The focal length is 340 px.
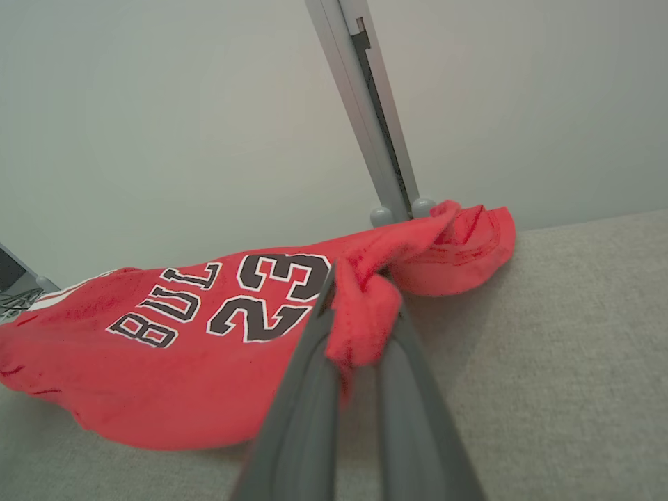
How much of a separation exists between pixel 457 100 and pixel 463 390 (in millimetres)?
392

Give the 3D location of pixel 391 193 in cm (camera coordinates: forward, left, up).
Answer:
(54.9, -9.4, 9.4)

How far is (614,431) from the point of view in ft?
0.41

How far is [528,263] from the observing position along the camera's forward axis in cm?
21.9

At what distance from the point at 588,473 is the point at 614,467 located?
0.01 metres

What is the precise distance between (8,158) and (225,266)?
0.71 meters

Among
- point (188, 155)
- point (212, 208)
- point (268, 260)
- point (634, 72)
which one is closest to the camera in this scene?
point (268, 260)

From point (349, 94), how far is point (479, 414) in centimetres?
42.9

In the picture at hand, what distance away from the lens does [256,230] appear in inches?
25.95

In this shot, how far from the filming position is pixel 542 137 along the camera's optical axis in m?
0.43

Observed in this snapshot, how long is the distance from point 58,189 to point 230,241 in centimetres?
37.6

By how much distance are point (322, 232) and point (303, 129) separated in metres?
0.19

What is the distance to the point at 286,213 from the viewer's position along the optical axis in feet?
2.02

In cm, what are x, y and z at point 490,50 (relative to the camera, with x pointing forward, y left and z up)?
(38.6, -18.8, 24.1)

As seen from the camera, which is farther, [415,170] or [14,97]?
[14,97]

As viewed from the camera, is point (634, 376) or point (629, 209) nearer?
point (634, 376)

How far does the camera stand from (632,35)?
1.107ft

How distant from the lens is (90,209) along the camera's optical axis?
73.9 centimetres

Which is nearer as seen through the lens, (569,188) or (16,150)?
(569,188)

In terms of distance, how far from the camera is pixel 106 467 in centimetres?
20.5

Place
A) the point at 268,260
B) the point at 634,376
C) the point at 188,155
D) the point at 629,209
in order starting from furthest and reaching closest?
1. the point at 188,155
2. the point at 629,209
3. the point at 268,260
4. the point at 634,376

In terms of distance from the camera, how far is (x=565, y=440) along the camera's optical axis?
0.427ft

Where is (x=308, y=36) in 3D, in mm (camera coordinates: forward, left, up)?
(429, 32, 272)
